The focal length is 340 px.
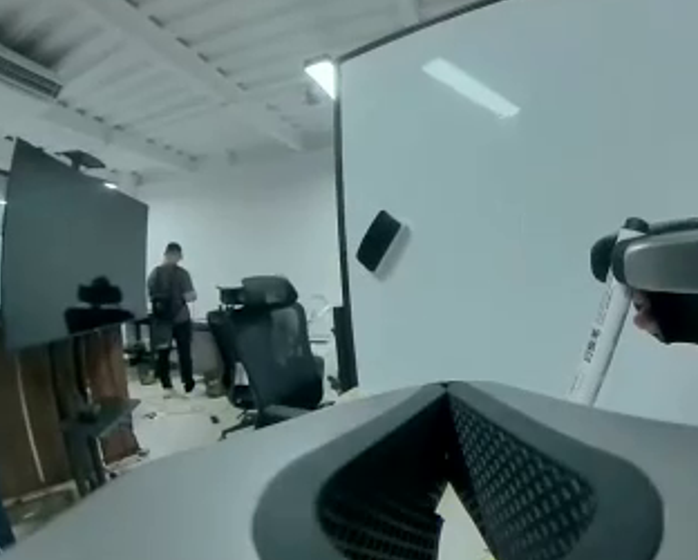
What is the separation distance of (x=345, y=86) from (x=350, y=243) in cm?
36.3

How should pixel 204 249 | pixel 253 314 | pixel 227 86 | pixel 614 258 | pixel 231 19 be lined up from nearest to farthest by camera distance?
pixel 614 258, pixel 253 314, pixel 231 19, pixel 227 86, pixel 204 249

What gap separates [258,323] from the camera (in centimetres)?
169.2

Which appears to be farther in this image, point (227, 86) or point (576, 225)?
point (227, 86)

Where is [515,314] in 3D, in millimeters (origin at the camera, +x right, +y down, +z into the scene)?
(264, 65, 507)

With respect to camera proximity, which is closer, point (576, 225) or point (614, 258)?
point (614, 258)

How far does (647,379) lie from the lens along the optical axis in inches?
15.21

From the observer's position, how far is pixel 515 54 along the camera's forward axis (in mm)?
457

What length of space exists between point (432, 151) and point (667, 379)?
22.04 inches

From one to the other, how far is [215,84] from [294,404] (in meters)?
2.550

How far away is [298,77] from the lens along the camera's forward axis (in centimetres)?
277.5

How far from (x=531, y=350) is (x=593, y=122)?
390mm

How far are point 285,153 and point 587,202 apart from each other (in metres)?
4.101

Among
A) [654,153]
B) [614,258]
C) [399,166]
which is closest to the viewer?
[614,258]

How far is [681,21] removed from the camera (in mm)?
265

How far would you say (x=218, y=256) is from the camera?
14.589 ft

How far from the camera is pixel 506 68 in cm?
47.1

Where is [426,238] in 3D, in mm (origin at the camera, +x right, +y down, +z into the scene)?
(137, -73, 596)

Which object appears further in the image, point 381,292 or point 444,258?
point 381,292

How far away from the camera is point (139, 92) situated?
114.07 inches

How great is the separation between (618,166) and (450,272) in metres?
0.332

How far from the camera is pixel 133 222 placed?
199.2 centimetres

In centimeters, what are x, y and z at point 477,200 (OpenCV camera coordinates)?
(21.5, -13.2, 52.9)
